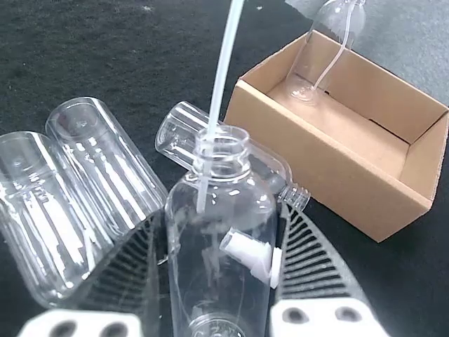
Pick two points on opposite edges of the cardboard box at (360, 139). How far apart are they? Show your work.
Actual size ~ 16.0 cm
Edge pixels: (255, 67), (435, 190)
Size in pixels = sqrt((435 - 255)**2 + (190 - 67)**2) = 218 px
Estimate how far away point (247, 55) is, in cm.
34.1
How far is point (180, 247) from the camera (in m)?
0.12
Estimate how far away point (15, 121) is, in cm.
21.7
